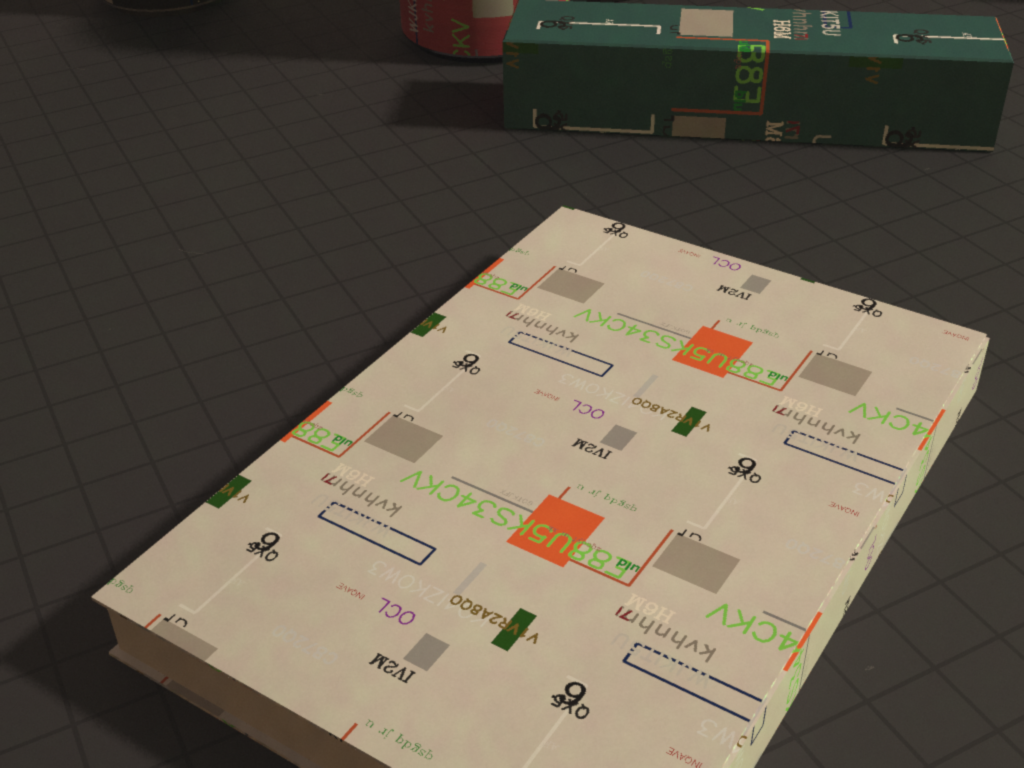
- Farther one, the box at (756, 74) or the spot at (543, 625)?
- the box at (756, 74)
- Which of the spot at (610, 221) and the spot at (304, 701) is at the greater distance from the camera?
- the spot at (610, 221)
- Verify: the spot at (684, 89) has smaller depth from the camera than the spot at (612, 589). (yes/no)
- no
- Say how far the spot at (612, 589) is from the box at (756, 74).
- around 10.0 inches
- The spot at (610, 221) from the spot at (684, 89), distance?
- around 3.9 inches
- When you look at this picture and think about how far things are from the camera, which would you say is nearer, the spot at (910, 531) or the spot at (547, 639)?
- the spot at (547, 639)
